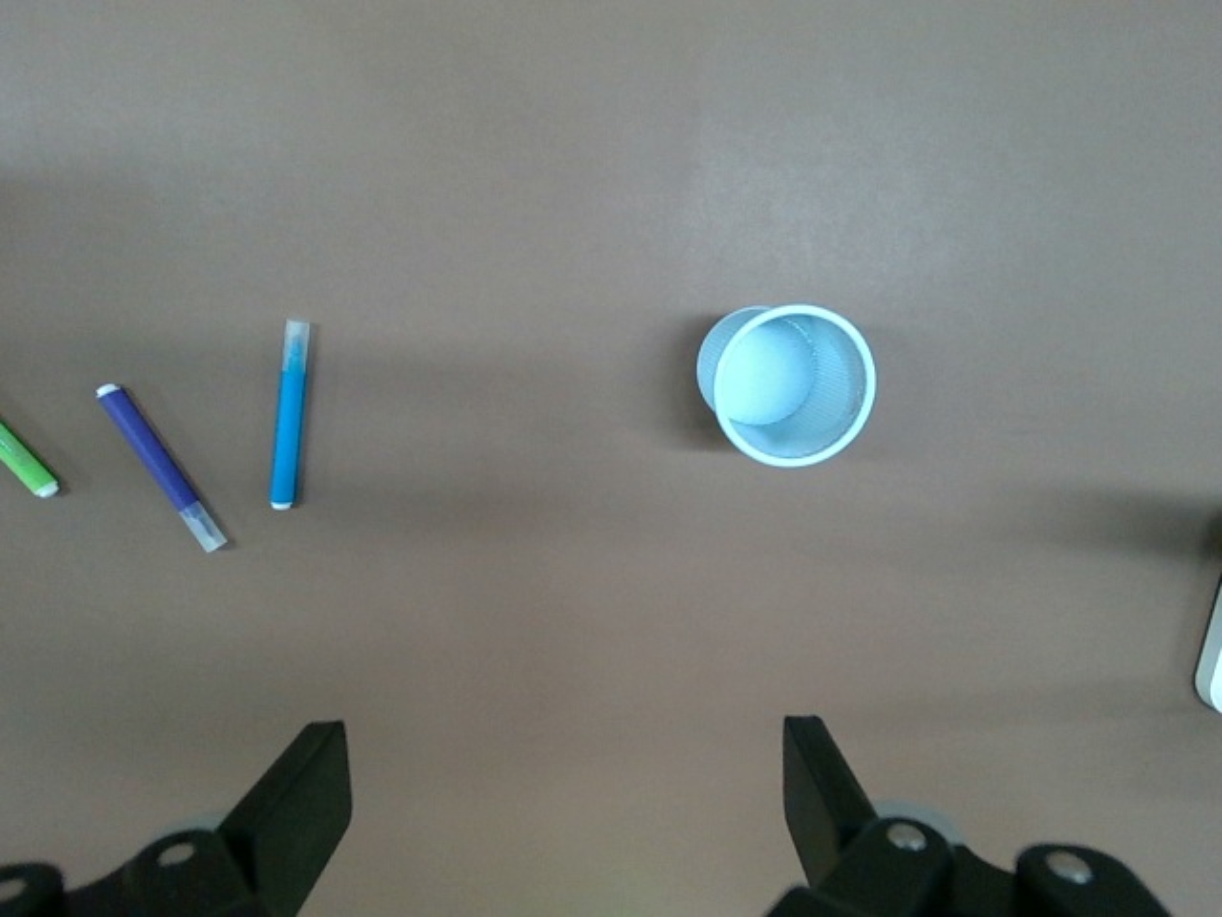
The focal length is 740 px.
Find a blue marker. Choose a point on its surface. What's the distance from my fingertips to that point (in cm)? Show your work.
Where the fingertips would meet: pixel (566, 730), depth ≈ 16.4 cm
Blue marker: pixel (291, 411), depth ≈ 50.0 cm
Forward = object depth − fingertip depth = 50.0 − 16.4 = 33.6 cm
Right of the fingertips ≈ -20.9 cm
Down from the fingertips ≈ -9.4 cm
Total distance = √(forward² + right² + down²) = √(33.6² + (-20.9)² + (-9.4)²) = 40.7 cm
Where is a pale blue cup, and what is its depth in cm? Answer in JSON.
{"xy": [787, 377], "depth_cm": 49.3}
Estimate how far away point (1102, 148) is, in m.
0.46
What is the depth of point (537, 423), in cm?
50.9
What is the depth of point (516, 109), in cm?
46.3
